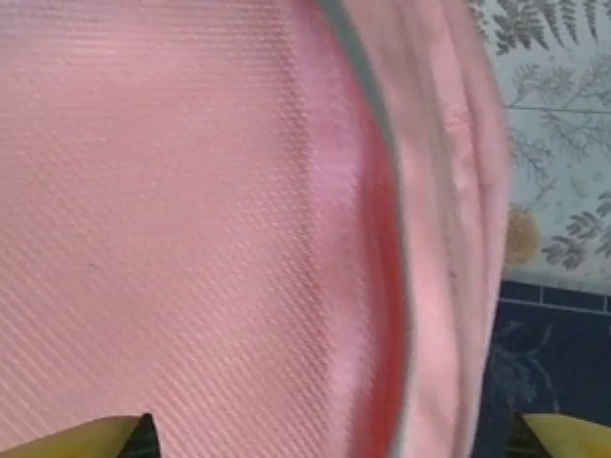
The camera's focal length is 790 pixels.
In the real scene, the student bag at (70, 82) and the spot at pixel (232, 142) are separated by 4 cm, point to point.
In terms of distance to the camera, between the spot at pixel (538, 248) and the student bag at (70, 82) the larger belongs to the spot at pixel (538, 248).
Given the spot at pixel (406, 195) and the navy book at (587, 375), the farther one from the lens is the navy book at (587, 375).
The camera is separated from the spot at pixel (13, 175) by 17 cm.
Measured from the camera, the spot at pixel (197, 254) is 18 cm away.
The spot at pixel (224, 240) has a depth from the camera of 19 cm.
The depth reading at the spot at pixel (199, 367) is 18 cm.
